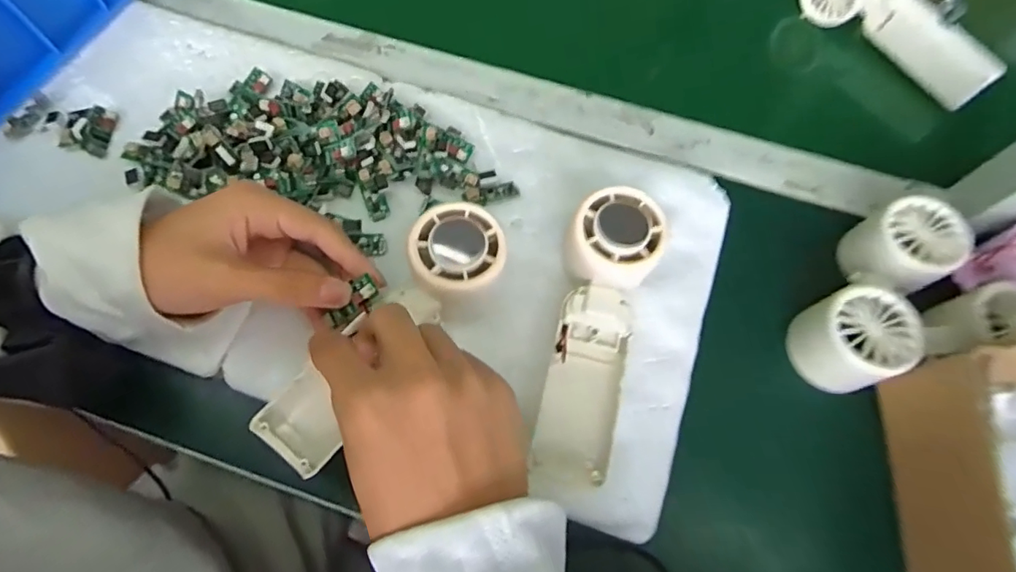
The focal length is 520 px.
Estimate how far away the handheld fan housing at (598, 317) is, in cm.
30.1
